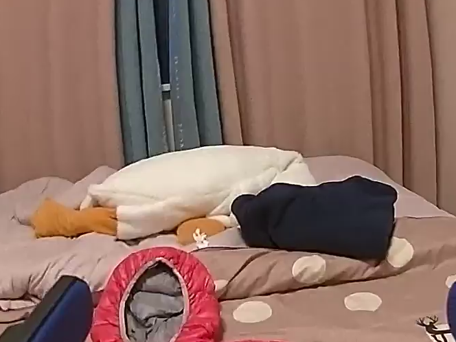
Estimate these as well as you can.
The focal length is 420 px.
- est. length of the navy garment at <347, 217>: 12.5 in.
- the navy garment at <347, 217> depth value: 31.6 in.
